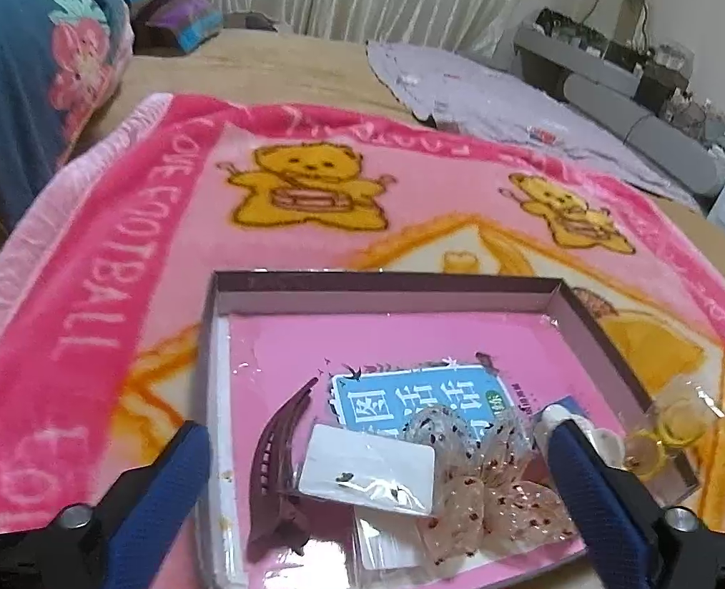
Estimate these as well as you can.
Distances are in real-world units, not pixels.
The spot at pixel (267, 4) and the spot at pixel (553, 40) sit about 173cm from each other.
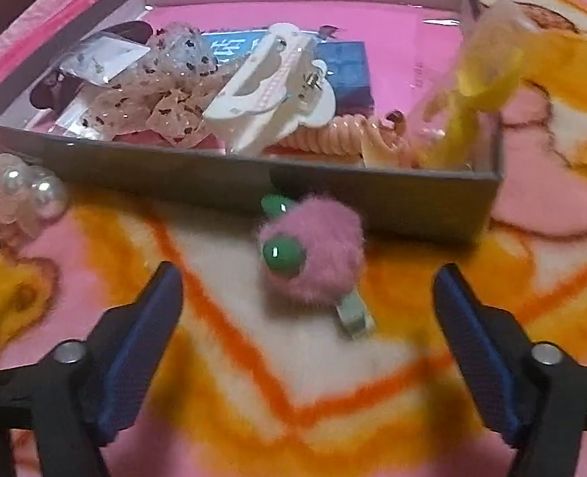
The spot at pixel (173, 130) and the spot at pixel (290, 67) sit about 6cm from each other.
